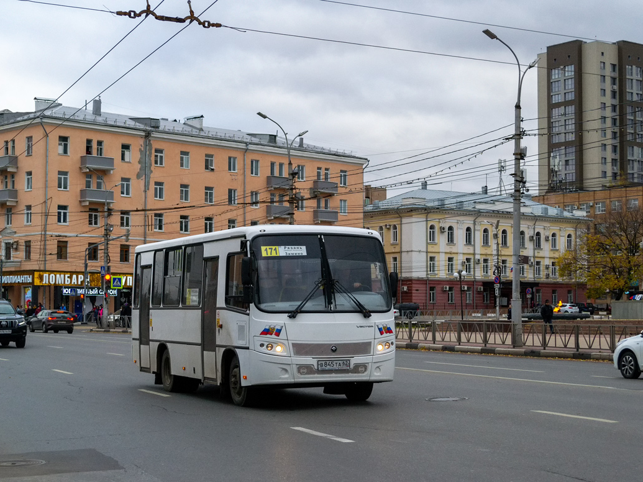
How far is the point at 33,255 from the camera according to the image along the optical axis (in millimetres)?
70524

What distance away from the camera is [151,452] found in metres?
9.52

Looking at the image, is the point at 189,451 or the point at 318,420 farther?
the point at 318,420

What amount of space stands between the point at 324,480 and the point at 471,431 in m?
3.35

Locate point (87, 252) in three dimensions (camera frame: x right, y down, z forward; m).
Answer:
(-16.51, 0.81, 63.08)

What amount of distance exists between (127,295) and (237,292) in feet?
210

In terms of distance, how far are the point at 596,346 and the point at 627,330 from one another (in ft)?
4.18

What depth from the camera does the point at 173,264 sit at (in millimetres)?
16300

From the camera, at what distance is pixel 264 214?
79.6 meters

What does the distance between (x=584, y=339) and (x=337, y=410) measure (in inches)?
662

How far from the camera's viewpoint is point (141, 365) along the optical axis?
58.6 ft

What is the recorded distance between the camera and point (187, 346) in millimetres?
15440

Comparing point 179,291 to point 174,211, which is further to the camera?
point 174,211

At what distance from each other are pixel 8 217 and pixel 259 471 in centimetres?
6937

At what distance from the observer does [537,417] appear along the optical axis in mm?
11802

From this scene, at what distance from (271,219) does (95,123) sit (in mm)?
16895

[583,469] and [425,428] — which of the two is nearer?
[583,469]

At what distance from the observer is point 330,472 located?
8.08 metres

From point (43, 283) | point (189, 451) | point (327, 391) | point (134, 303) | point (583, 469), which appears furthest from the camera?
point (43, 283)

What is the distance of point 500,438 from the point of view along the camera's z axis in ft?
32.6

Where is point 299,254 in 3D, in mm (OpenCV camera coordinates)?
(-327, 210, 13438)

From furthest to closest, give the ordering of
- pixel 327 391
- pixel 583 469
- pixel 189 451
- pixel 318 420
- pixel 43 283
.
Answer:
pixel 43 283
pixel 327 391
pixel 318 420
pixel 189 451
pixel 583 469

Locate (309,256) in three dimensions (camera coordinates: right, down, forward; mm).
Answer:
(-178, 229, 13453)
